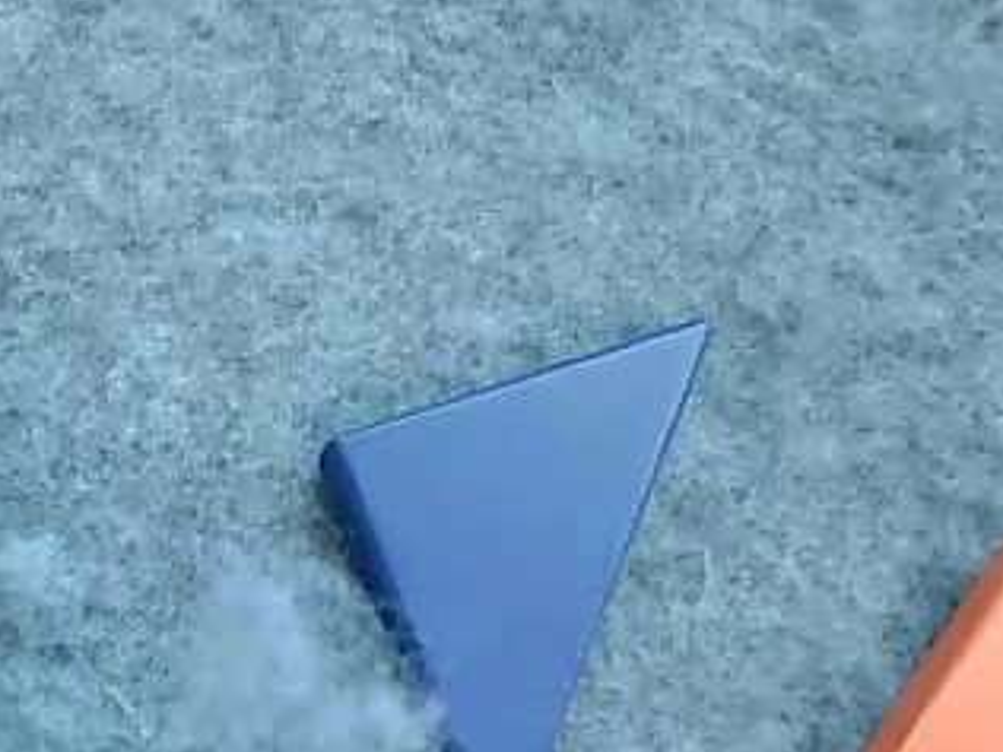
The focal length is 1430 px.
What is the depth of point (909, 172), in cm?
17.2
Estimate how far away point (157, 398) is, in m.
0.152
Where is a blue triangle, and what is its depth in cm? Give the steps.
Pixel: (490, 506)
Edge pixels: (328, 492), (607, 597)
Size in pixels = √((607 − 328)² + (597 − 492)²) = 298 px
Physical size ≈ 3.0 cm
Distance from the camera = focal length × physical size ÷ size in pixels = 1430 × 3.0 ÷ 298 = 14.4 cm
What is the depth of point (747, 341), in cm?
16.4
